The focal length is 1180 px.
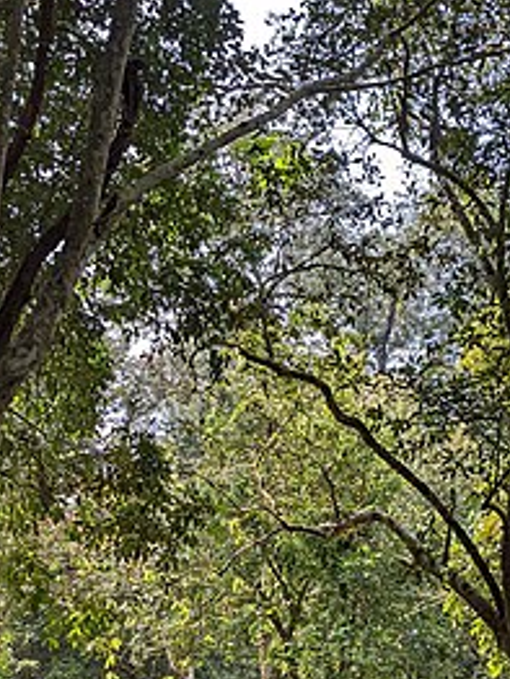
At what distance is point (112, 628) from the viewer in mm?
9623

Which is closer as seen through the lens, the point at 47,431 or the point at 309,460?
the point at 47,431

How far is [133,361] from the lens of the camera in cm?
2190

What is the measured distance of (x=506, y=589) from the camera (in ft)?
27.7

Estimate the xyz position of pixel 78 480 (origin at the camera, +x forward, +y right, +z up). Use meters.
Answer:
(9.36, -1.41, -1.13)

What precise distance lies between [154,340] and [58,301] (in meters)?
3.27

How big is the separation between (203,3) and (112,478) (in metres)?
3.55

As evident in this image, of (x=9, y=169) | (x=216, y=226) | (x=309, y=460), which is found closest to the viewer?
(x=9, y=169)

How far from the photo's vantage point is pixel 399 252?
30.8ft

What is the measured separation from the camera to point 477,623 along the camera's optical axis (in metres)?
12.0

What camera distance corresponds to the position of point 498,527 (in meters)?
10.8

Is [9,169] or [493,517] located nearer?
[9,169]

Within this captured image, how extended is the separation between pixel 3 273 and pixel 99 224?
76.8 inches

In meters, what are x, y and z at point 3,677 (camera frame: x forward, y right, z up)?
(19.62, -4.29, -5.76)

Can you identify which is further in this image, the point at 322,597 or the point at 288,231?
the point at 322,597

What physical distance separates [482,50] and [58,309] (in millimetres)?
4016

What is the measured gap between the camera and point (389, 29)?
8.76 m

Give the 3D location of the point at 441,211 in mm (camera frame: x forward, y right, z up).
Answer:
(9821, 1532, 1040)

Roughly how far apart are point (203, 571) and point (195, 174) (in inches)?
338

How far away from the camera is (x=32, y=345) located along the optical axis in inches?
241

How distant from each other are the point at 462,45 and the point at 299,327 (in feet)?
9.61

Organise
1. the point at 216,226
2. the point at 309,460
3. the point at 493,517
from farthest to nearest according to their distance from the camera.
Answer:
the point at 309,460, the point at 493,517, the point at 216,226

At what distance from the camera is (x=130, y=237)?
28.5 ft
